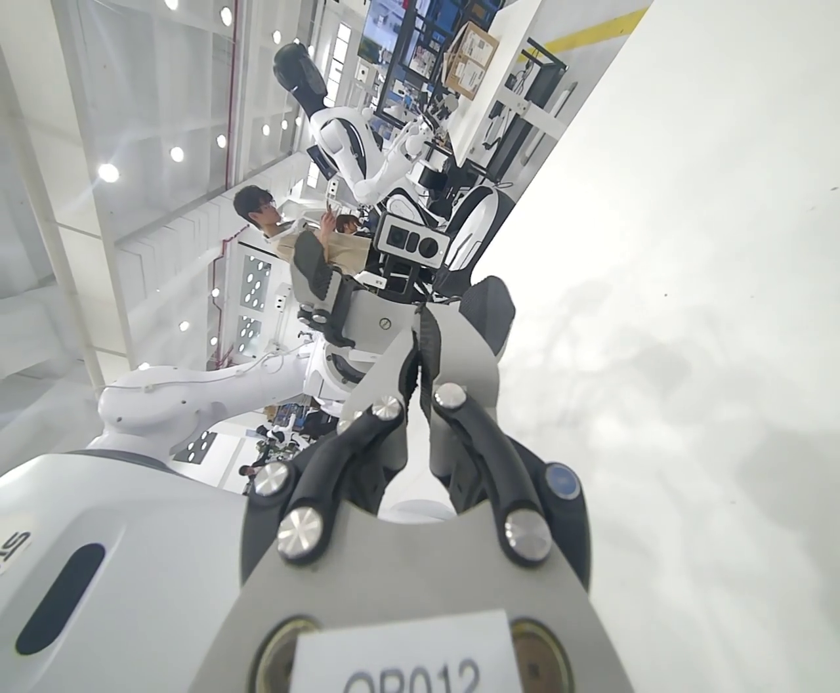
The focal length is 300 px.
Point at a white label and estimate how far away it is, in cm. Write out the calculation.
Pixel: (401, 648)
Opposite edges: (295, 651), (514, 651)
Apparent size = 514 − 295 = 219 px
True size ≈ 3.2 cm
Depth = focal length × true size ÷ apparent size = 300 × 3.2 ÷ 219 = 4.4 cm
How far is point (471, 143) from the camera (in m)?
1.290
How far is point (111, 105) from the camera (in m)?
2.934
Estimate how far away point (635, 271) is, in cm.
26.6
